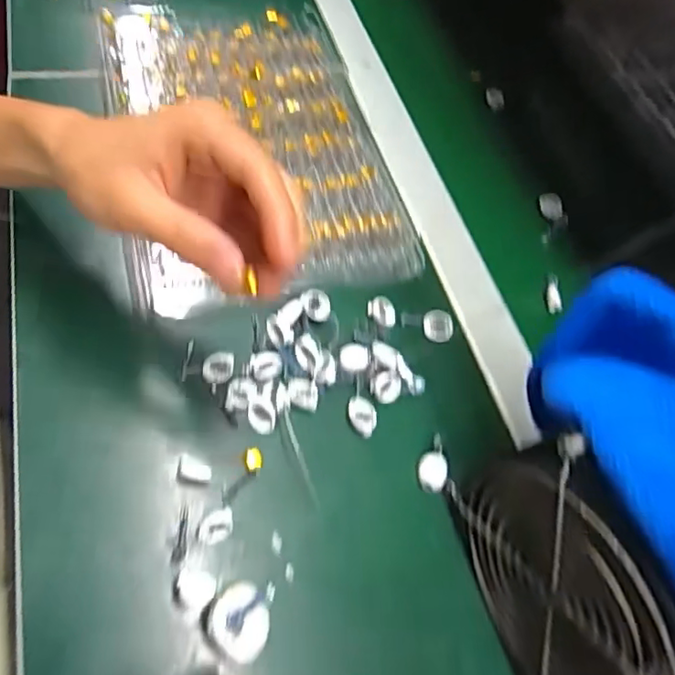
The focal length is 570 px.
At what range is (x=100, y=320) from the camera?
40.9 centimetres

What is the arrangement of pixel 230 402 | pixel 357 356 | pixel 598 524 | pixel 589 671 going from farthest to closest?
pixel 357 356 > pixel 230 402 > pixel 589 671 > pixel 598 524

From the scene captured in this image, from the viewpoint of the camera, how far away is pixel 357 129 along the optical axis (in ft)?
1.428

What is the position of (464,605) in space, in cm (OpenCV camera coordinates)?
(6.2, 13.7, 35.8)

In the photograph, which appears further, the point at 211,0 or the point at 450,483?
the point at 211,0

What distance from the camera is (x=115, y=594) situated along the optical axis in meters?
0.295

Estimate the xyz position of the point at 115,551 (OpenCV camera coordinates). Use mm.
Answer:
(-116, 106, 303)

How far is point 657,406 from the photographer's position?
10.83 inches

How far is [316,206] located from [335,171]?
0.138 ft

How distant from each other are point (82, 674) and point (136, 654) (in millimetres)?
25

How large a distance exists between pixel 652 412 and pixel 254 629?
19.9 centimetres

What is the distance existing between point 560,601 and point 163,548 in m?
0.188

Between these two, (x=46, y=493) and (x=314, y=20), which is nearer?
(x=46, y=493)

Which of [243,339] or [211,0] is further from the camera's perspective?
[211,0]

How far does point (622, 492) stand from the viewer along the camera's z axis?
0.864ft

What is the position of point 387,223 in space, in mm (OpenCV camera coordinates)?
(33, -85, 409)

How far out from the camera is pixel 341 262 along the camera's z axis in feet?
1.329

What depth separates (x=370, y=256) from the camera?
1.343ft

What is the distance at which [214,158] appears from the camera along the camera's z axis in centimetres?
22.4

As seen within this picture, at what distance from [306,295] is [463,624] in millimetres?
196

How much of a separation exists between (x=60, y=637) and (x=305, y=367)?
0.188m

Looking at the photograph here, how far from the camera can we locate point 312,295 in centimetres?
37.9

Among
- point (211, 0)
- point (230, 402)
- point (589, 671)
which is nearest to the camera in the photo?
point (589, 671)
